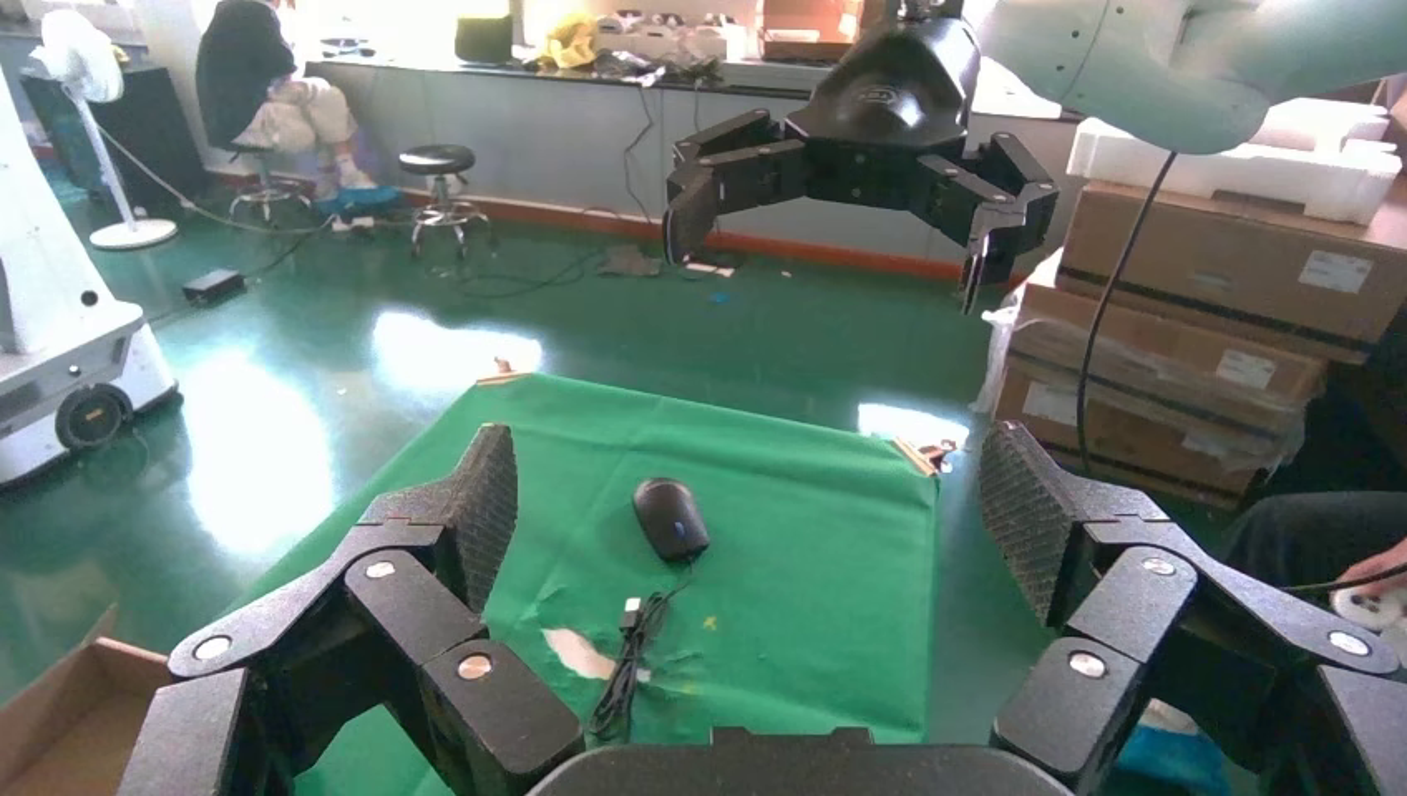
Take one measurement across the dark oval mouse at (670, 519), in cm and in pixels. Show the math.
Actual size ≈ 5.4 cm
Edges: (645, 532), (697, 506)
Size in pixels = sqrt((697 - 645)^2 + (532 - 506)^2) = 58 px
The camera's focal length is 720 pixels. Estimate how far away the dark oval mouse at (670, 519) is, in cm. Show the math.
Depth = focal length * actual size / size in pixels = 720 * 5.4 / 58 = 67.0 cm
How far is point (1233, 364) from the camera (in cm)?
149.6
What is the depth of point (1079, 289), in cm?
163.6
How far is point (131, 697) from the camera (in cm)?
54.0
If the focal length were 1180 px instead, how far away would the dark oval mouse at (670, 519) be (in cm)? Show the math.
Depth = focal length * actual size / size in pixels = 1180 * 5.4 / 58 = 109.9 cm
